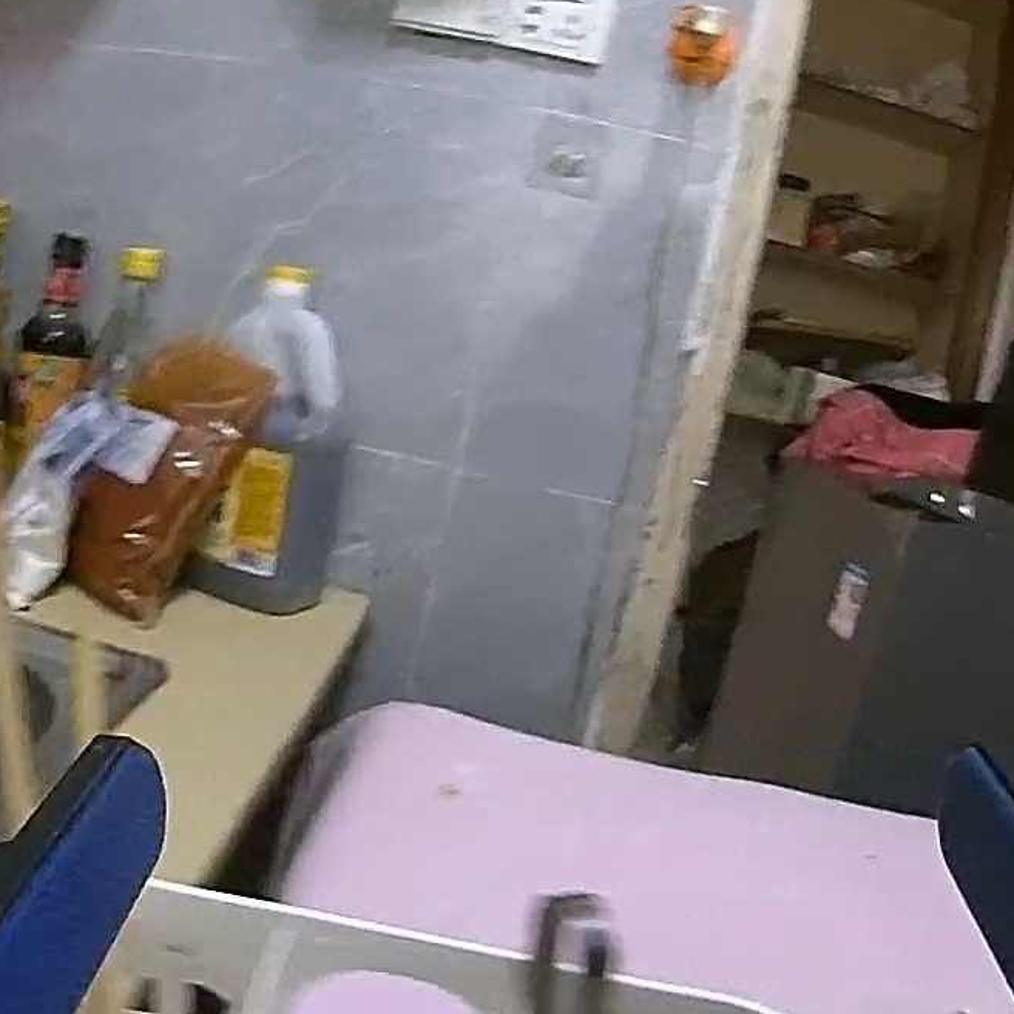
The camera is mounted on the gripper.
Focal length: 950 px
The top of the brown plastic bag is 0.16 metres above the table.
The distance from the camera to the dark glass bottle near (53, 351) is 0.69 metres.
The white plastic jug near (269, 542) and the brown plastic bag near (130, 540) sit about 0.10 metres from each other.
